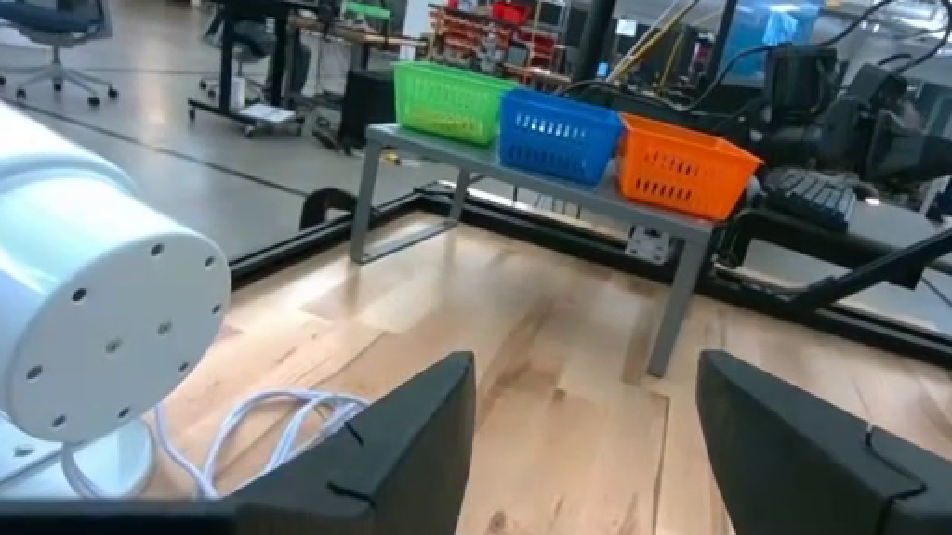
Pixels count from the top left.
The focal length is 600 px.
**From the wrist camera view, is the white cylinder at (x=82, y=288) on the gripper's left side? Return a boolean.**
True

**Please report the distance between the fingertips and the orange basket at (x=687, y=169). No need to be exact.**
Approx. 0.42 meters

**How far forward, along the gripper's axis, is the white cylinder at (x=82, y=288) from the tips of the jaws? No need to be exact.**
Approx. 0.09 meters

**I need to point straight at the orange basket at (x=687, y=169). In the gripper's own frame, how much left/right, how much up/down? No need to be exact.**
Right 0.11 meters; down 0.04 meters

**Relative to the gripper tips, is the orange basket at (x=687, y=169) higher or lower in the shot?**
Higher

